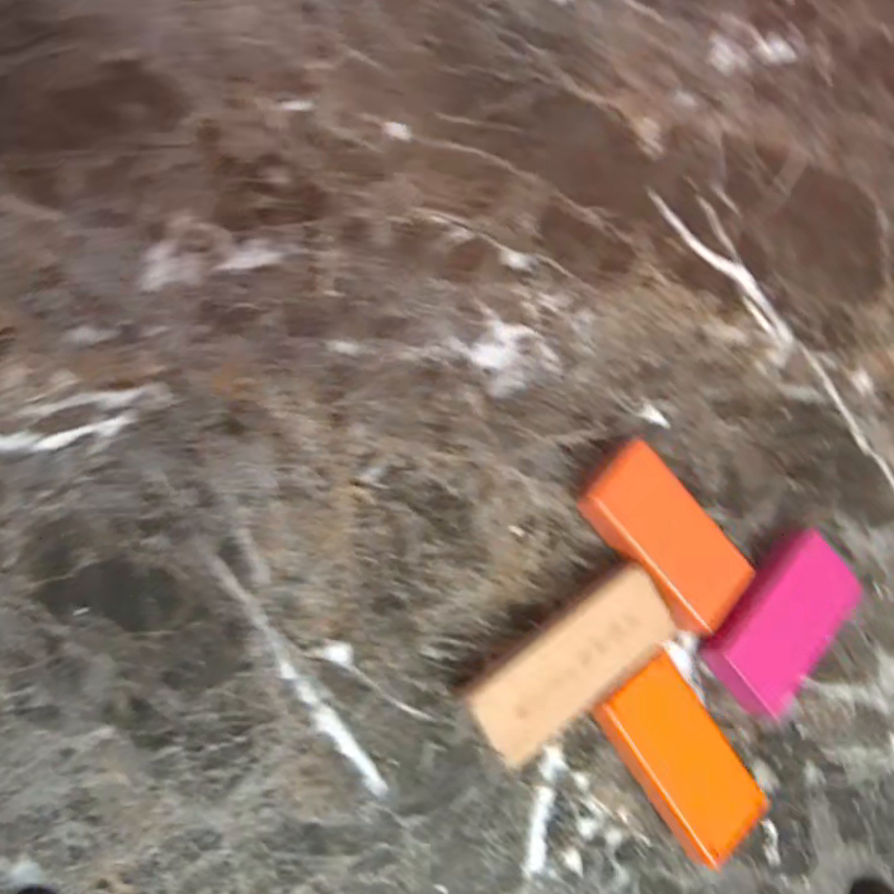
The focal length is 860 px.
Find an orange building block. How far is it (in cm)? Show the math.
Position in the image: (672, 744)
Opposite edges: (629, 681), (740, 844)
Apparent size = sqrt((740 - 629)**2 + (844 - 681)**2) = 197 px
Physical size ~ 6.2 cm
Depth = focal length * physical size / apparent size = 860 * 6.2 / 197 = 27.1 cm
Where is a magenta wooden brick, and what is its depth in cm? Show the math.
Position in the image: (765, 649)
Opposite edges: (733, 693), (835, 551)
Apparent size = sqrt((835 - 733)**2 + (693 - 551)**2) = 175 px
Physical size ~ 6.4 cm
Depth = focal length * physical size / apparent size = 860 * 6.4 / 175 = 31.5 cm
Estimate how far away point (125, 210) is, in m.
0.273
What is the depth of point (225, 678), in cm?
25.4
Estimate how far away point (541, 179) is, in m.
0.324
